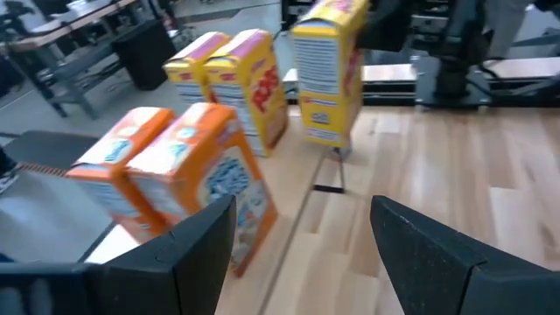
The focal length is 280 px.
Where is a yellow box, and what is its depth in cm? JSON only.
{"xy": [241, 69], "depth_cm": 26.8}
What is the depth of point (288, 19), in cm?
34.5
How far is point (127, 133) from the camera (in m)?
0.20
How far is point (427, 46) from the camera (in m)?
0.33
